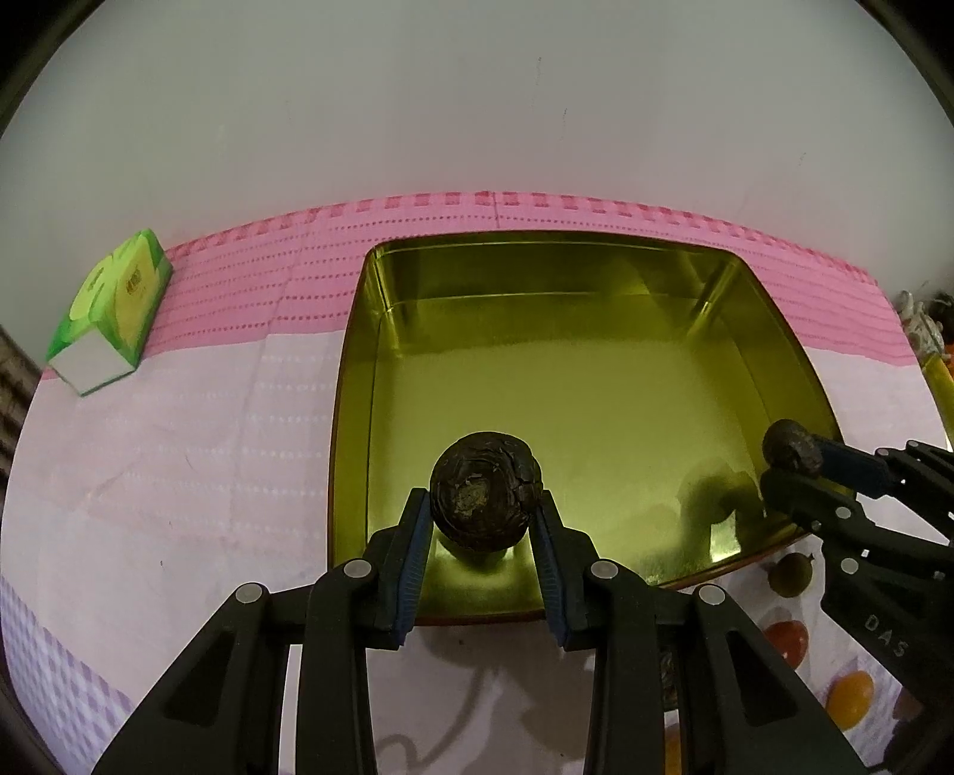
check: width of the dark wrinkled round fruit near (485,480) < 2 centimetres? no
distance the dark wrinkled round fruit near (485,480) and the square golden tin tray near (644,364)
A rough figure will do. 14 centimetres
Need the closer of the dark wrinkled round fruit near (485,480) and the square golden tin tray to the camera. the dark wrinkled round fruit
